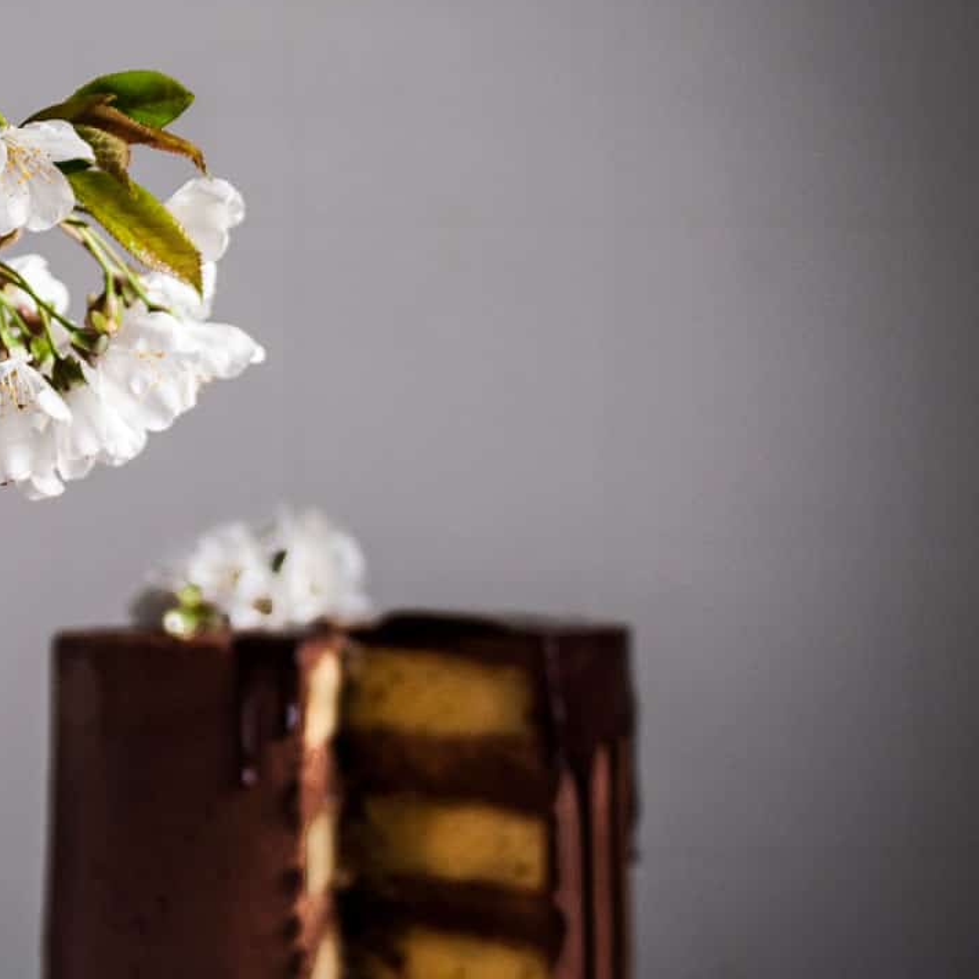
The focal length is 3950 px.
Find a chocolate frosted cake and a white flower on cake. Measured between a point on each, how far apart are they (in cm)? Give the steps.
Chocolate frosted cake: at (336, 865), depth ~ 118.3 cm
White flower on cake: at (260, 577), depth ~ 113.8 cm
Gap across the image ~ 8.7 cm
Depth gap = 118.3 - 113.8 = 4.5 cm
Total distance = sqrt(gap across the image**2 + depth gap**2) = sqrt(8.7**2 + 4.5**2) = 9.8 cm
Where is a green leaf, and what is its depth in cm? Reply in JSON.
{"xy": [127, 97], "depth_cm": 76.6}
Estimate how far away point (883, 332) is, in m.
1.36
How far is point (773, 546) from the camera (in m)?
1.37
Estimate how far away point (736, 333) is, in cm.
136.5
